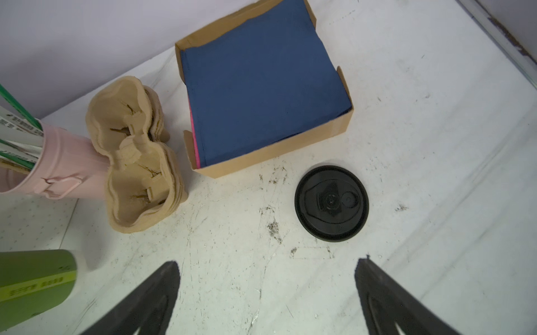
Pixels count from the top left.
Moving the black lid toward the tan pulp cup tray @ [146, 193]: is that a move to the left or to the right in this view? left
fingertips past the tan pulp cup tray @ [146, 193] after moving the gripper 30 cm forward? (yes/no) yes
